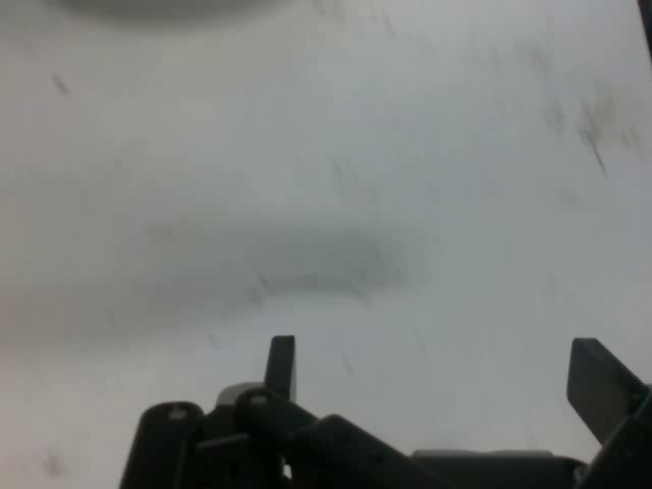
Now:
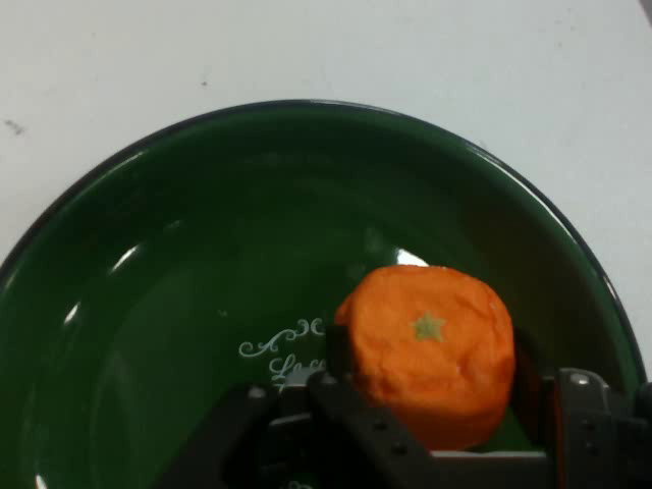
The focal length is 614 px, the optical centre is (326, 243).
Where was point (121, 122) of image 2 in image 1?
out of view
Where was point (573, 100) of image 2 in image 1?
out of view
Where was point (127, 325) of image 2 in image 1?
out of view
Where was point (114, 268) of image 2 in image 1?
out of view
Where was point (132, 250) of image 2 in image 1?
out of view
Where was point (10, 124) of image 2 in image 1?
out of view
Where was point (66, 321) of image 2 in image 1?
out of view
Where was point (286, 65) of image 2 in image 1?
out of view
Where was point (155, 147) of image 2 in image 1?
out of view
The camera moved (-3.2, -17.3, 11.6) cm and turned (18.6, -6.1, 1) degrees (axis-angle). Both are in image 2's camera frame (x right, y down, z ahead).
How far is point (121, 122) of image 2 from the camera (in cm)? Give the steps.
Same point in image 1: out of view, so can't triangulate
Depth by eye ~ 27.0 cm
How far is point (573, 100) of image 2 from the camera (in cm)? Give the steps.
Same point in image 1: out of view, so can't triangulate
Depth by eye ~ 27.2 cm
